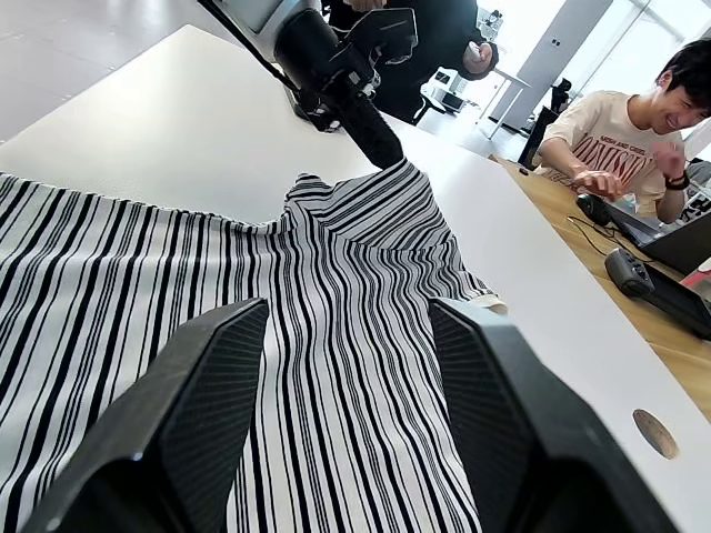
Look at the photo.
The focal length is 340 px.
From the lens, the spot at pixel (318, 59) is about 25.6 cm away.
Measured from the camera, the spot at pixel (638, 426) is 30.9 cm away.
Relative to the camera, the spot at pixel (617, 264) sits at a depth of 55.2 cm.
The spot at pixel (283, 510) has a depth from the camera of 15.4 cm.
